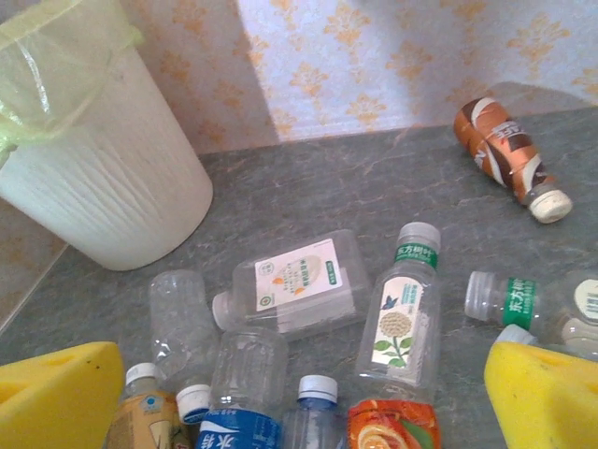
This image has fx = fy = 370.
Suppose the picture is rotated 360 degrees. Which side of the gripper would the green label near <519, 298> then be on, left or right?
Answer: right
Is the pixel column number of the green label near <519, 298> lower than that of the image's centre column?
Answer: no
